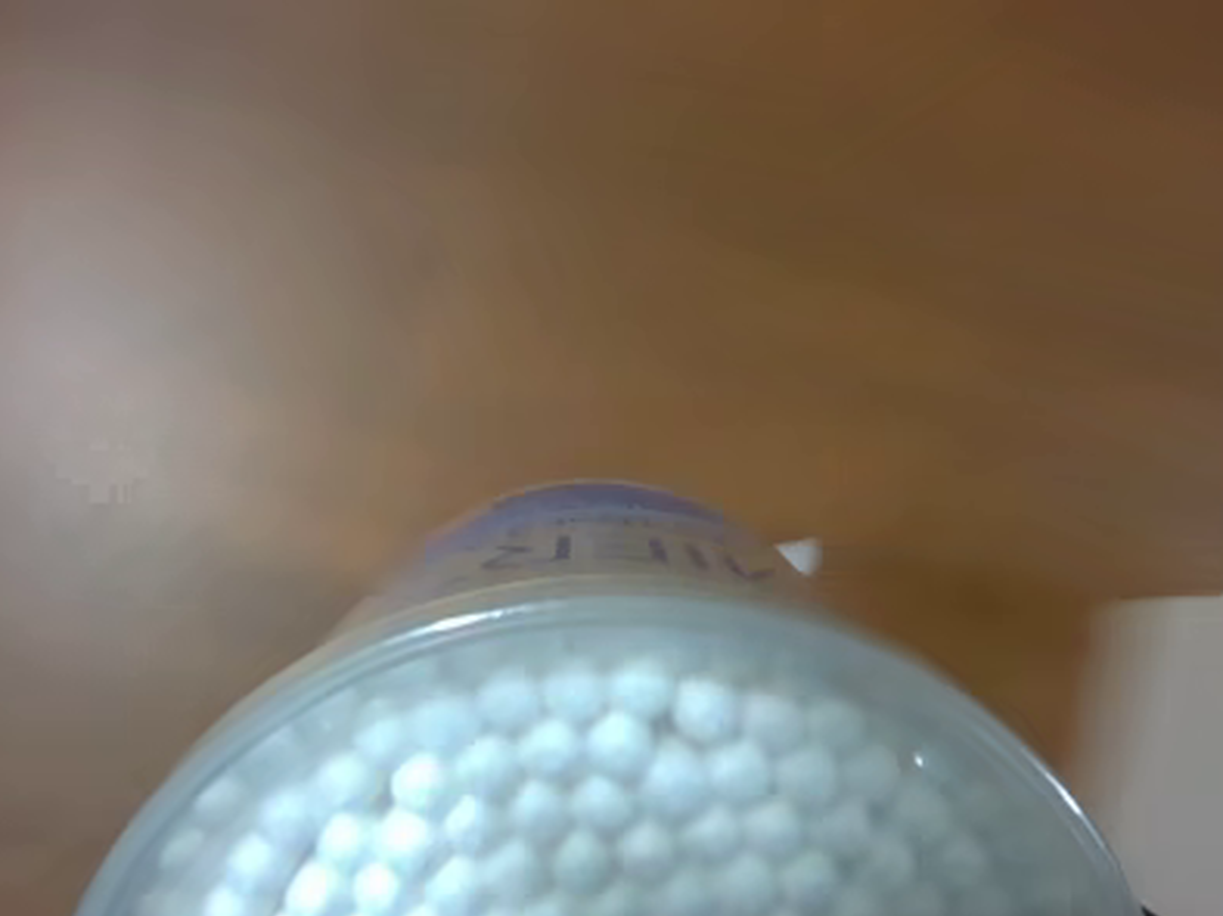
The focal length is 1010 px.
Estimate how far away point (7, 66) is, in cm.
27.2
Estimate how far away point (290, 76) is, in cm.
28.3
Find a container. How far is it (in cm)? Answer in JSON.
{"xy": [606, 852], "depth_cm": 7.4}
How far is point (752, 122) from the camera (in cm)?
30.0
